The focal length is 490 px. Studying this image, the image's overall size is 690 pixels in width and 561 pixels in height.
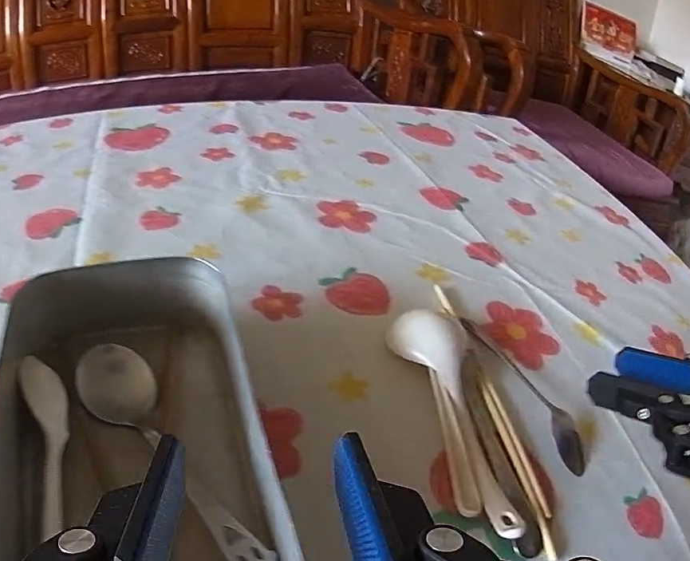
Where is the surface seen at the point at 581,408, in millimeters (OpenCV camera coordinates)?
(168, 84, 306)

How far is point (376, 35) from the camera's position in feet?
3.812

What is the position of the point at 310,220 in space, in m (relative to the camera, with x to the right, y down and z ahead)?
(-0.029, -0.052, 0.423)

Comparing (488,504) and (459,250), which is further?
(459,250)

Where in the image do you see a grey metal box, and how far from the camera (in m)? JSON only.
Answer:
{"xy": [207, 389], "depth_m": 0.266}

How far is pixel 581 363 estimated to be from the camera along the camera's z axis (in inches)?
13.47

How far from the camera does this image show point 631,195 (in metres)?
1.058

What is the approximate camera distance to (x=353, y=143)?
58.0 centimetres

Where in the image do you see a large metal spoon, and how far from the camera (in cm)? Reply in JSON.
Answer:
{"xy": [120, 385], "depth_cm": 23.6}

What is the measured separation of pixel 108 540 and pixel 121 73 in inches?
50.79

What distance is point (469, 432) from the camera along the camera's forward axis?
0.888 ft

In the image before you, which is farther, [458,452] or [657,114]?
[657,114]

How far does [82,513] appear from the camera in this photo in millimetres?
190

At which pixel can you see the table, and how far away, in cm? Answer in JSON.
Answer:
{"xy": [223, 158], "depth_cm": 50.0}

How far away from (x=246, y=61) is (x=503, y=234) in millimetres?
980

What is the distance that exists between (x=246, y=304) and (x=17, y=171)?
334mm

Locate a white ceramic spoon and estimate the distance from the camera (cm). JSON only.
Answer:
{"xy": [427, 337], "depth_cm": 29.8}

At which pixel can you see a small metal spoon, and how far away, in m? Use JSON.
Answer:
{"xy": [570, 441], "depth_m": 0.275}

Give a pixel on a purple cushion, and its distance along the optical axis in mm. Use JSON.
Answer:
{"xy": [183, 86], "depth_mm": 1009}

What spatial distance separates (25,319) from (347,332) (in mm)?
201

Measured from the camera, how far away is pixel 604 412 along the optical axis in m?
0.306

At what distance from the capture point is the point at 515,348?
1.119ft

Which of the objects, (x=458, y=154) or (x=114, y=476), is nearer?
(x=114, y=476)
